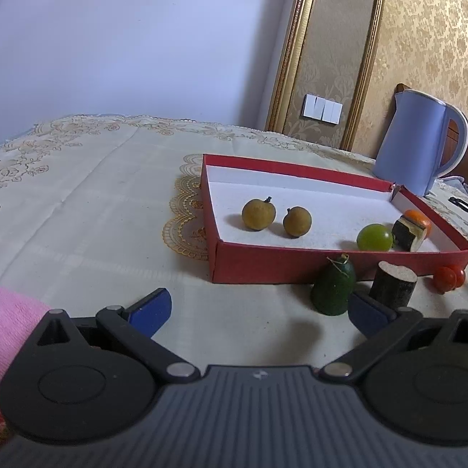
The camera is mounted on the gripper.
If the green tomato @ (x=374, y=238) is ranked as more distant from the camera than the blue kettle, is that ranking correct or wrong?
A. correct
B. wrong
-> B
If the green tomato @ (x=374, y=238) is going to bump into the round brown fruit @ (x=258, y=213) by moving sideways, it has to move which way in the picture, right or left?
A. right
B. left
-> B
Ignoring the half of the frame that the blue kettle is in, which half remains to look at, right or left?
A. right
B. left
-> B
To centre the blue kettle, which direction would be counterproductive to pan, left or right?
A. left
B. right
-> A
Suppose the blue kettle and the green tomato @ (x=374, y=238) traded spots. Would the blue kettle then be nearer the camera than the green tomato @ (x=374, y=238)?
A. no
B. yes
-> B
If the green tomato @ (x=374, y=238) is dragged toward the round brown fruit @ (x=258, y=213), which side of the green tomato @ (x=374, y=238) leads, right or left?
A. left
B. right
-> A
